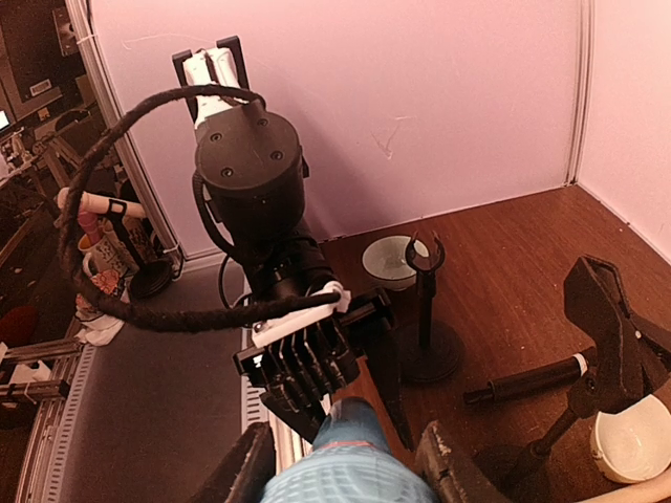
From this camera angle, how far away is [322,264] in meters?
0.233

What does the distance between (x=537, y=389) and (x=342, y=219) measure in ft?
1.752

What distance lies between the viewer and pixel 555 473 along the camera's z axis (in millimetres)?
313

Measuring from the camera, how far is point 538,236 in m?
0.646

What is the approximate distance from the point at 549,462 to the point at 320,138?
661 millimetres

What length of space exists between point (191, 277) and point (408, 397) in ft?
1.686

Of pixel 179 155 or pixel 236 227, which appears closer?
pixel 236 227

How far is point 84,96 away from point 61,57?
11.0 cm

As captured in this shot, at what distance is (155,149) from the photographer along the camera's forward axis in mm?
616

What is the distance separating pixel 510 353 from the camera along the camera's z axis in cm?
46.1

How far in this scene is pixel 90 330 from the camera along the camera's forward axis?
0.600 m

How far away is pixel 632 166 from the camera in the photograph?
590mm

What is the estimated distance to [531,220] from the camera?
68.7 centimetres

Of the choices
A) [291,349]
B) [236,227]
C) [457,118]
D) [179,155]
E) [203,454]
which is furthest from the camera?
[457,118]

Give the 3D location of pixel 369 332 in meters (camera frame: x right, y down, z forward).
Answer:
(0.017, 0.048, 0.202)

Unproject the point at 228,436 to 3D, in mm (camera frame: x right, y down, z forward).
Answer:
(-155, 258, 426)

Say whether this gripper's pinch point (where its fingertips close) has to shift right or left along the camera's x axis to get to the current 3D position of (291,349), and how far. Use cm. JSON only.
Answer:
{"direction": "left", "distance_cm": 2.1}

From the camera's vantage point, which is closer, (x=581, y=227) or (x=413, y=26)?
(x=413, y=26)

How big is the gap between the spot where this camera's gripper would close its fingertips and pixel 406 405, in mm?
383

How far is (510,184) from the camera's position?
0.806 m

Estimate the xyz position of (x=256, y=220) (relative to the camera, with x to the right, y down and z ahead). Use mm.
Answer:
(-46, -15, 188)

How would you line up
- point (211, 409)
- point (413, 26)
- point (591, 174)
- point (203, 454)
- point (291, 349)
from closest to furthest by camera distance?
point (291, 349) → point (203, 454) → point (211, 409) → point (413, 26) → point (591, 174)

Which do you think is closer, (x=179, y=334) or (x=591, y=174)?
(x=179, y=334)

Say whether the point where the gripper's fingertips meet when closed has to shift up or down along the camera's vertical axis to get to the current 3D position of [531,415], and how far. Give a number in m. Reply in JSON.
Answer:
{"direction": "down", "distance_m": 0.161}

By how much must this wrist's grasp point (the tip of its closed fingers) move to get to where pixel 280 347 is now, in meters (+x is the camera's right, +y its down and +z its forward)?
(-0.026, -0.014, 0.049)

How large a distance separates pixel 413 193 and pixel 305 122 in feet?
0.950

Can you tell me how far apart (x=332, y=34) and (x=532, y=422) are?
2.255 feet
